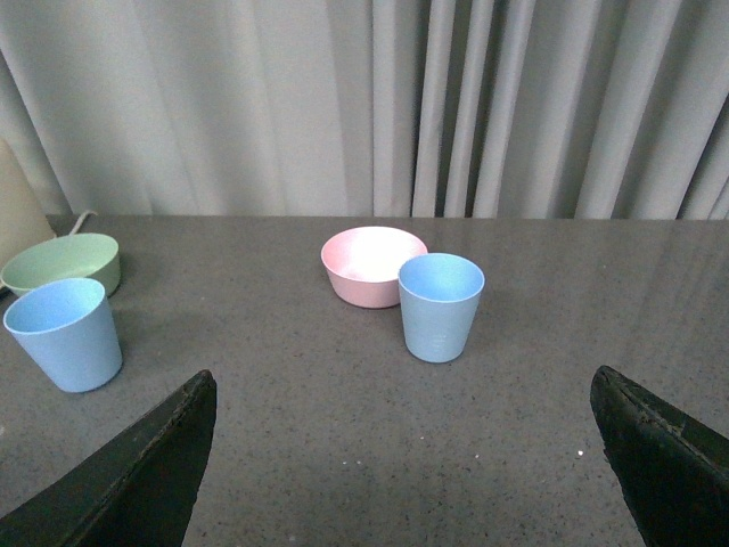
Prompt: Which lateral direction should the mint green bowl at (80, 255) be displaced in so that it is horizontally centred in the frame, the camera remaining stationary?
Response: right

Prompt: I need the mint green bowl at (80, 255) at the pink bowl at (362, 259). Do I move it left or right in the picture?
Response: right

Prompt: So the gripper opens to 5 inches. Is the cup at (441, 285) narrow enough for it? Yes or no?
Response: yes

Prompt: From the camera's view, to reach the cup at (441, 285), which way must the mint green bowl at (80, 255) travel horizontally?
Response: right

